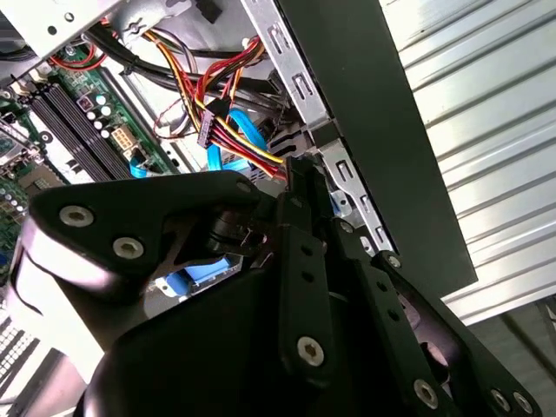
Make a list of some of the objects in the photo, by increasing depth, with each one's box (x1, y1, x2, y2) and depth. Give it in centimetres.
1. black cable bundle: [86, 23, 275, 94], 25.8 cm
2. black cable bundle: [0, 45, 36, 62], 27.3 cm

